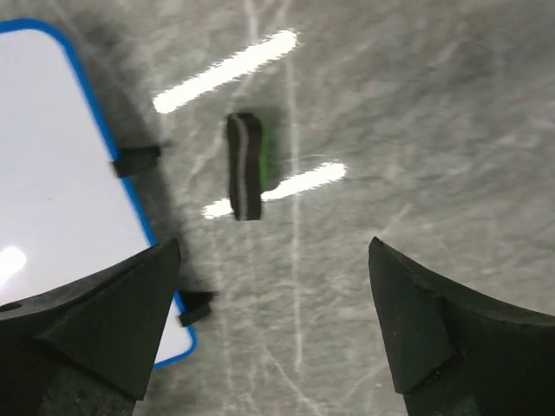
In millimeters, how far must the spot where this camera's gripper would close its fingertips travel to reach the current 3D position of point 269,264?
156

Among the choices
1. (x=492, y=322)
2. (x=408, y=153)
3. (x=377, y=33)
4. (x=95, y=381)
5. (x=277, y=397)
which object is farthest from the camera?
(x=277, y=397)

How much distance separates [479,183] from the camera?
0.744 feet

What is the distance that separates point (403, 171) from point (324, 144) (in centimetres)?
5.8

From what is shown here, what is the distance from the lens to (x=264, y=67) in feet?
0.73

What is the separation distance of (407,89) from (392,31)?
35 millimetres

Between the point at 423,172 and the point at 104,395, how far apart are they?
0.705 feet

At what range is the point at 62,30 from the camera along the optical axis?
24.3cm

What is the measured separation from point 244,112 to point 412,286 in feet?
0.60

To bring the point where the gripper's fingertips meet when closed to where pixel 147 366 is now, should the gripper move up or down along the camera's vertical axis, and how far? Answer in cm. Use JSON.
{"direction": "down", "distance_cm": 3.7}

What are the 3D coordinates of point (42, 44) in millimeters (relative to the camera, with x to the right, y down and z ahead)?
(-149, -100, 208)

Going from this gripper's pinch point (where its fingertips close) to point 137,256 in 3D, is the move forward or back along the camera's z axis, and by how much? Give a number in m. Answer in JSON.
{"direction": "back", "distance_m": 0.029}

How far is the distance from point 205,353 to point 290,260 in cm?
17.7

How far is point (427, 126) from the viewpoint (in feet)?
0.72

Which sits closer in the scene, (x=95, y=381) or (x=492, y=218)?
(x=95, y=381)

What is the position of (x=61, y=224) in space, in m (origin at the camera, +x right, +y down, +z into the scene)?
(-0.168, 0.013, 0.254)

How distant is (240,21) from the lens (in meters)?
0.21

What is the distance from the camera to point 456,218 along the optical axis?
0.794 feet

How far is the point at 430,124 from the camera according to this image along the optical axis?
0.22 metres

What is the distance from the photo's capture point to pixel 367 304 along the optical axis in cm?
29.7

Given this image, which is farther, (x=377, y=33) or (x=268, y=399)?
(x=268, y=399)

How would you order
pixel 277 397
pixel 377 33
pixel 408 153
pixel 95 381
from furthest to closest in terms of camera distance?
1. pixel 277 397
2. pixel 408 153
3. pixel 377 33
4. pixel 95 381

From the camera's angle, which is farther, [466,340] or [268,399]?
[268,399]

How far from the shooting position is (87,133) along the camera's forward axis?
0.23 metres

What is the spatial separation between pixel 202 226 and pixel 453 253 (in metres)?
0.20

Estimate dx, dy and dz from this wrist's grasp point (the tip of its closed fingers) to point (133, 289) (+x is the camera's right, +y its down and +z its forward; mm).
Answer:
(-42, 8, -43)

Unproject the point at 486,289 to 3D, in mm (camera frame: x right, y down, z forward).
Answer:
(157, 65, 263)
